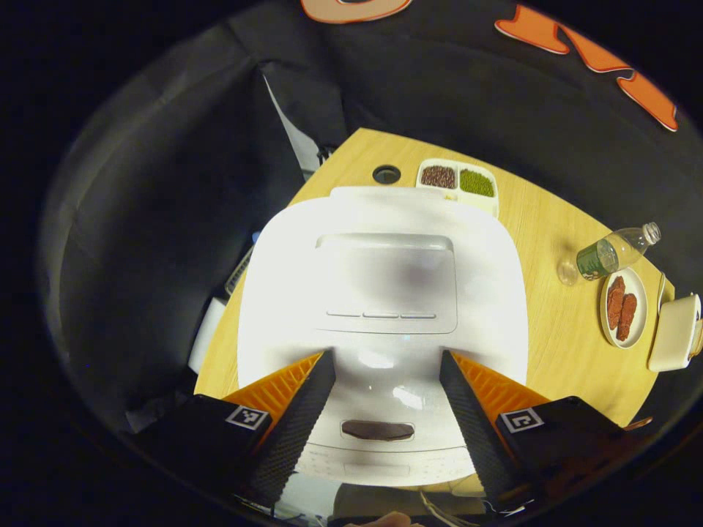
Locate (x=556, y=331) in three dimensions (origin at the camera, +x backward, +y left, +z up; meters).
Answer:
(-0.287, -0.364, -0.142)

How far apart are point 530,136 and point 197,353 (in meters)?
1.35

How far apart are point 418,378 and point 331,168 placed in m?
0.49

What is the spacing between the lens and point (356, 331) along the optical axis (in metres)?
0.16

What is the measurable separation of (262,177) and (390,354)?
0.88 metres

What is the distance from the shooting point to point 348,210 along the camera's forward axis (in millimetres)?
205

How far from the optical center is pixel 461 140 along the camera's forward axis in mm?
442

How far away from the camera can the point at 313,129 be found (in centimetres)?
73.3

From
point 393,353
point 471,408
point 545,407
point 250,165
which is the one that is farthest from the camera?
point 250,165

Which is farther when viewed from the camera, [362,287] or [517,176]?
[517,176]

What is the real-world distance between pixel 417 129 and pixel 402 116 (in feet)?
0.19

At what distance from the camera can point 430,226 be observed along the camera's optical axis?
0.19 m

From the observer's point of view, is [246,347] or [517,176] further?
[517,176]

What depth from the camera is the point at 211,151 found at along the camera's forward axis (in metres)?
0.52

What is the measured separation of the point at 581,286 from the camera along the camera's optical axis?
300mm

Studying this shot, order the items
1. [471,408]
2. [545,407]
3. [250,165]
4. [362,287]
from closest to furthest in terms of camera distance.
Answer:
[545,407], [471,408], [362,287], [250,165]

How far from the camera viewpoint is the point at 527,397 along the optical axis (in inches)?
2.70

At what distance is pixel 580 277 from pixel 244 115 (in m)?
0.96

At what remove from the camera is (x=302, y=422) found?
8.9cm

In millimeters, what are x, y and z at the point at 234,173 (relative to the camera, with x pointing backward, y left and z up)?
(-667, 404, 336)

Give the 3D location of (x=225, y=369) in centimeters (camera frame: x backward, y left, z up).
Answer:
(-35.0, 24.3, -21.9)

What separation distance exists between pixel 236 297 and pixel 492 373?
430 millimetres
